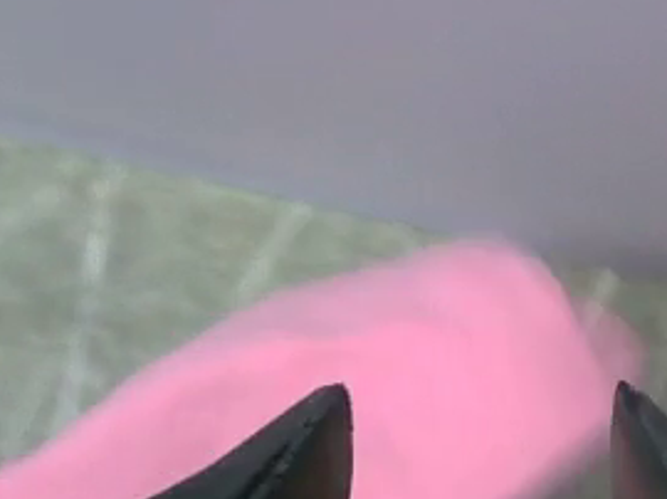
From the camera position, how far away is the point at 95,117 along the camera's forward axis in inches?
18.21

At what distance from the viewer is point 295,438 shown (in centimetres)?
12.2

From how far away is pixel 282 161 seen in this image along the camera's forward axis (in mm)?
450

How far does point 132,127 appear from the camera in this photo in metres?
0.460

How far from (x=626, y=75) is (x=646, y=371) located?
16.9 centimetres

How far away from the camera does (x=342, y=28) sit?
0.345 meters

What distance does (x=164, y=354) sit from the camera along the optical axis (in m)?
0.451

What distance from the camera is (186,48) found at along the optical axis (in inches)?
15.25

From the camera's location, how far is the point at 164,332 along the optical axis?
455 mm

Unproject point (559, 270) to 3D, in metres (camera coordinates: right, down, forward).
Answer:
(0.108, 0.010, 0.457)

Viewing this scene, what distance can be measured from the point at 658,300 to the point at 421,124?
152 mm

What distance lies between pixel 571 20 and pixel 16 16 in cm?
22.0

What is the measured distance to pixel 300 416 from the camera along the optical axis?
0.438 ft

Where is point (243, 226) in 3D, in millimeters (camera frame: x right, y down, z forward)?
(-40, -11, 472)

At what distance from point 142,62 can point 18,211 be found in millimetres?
116

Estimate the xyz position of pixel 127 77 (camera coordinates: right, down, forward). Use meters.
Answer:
(-0.082, -0.070, 0.421)

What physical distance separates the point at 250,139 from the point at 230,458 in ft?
1.095
